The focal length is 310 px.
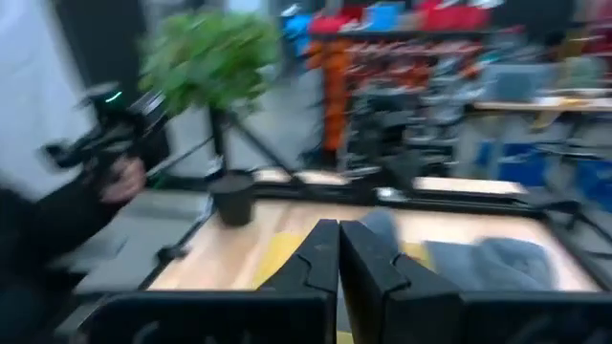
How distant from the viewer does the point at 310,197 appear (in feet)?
2.50

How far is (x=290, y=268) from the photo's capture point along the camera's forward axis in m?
0.07

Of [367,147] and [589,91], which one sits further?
[589,91]

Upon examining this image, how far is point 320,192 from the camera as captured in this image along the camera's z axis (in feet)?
2.49

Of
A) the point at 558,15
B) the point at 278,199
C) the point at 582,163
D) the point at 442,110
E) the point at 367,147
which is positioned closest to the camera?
the point at 367,147

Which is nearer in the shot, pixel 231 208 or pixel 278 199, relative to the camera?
pixel 231 208

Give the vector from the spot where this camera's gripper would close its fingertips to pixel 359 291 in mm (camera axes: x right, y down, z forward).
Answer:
(3, 12, -31)

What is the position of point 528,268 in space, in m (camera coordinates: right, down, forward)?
(0.324, 0.140, 0.447)

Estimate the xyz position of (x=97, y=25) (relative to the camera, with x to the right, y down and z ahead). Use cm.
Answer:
(-151.2, -106.6, 219.6)

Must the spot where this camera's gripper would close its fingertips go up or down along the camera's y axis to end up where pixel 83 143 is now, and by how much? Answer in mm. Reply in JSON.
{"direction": "up", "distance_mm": 67}

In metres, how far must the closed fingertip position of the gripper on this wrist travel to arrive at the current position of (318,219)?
0.59

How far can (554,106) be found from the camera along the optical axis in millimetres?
1835

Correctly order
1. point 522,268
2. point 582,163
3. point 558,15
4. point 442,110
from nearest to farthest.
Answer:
point 522,268
point 442,110
point 582,163
point 558,15

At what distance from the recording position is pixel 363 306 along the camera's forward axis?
7.5cm

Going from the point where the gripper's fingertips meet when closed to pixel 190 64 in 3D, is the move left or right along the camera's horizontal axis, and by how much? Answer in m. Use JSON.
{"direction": "left", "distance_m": 0.179}

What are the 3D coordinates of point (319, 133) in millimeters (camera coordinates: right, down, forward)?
(111, -353, 2727)

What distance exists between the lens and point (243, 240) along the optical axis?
0.63 m

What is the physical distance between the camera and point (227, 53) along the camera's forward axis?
454mm

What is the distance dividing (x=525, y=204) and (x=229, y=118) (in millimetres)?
669

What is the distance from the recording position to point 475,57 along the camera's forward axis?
6.240 ft

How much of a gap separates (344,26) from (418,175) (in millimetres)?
2047

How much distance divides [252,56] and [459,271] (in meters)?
0.46

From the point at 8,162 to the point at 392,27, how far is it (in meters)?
2.41

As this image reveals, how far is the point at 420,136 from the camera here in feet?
7.10

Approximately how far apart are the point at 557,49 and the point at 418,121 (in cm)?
195.2

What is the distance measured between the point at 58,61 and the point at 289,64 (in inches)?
103.99

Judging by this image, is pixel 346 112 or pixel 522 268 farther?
pixel 346 112
